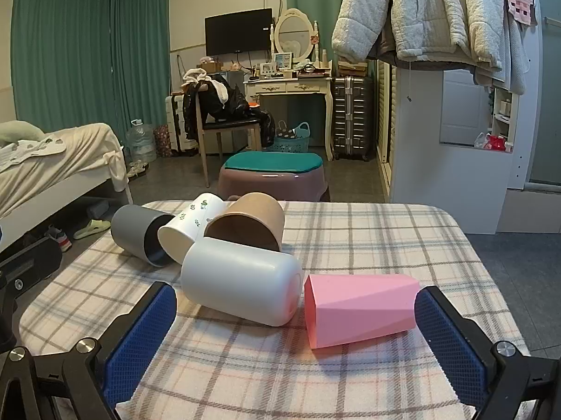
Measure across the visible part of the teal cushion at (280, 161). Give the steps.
Physical size ≈ 31.1 cm
Opposite edges: (226, 160), (322, 163)
Apparent size = √((322 − 226)² + (163 − 160)²) = 96 px
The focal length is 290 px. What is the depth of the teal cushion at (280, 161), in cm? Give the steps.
Depth = focal length × physical size / apparent size = 290 × 31.1 / 96 = 93.9 cm
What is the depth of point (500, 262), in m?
1.051
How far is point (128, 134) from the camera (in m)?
2.594
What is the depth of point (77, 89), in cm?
243.4
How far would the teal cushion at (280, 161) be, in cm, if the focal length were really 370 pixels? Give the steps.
Depth = focal length × physical size / apparent size = 370 × 31.1 / 96 = 119.9 cm
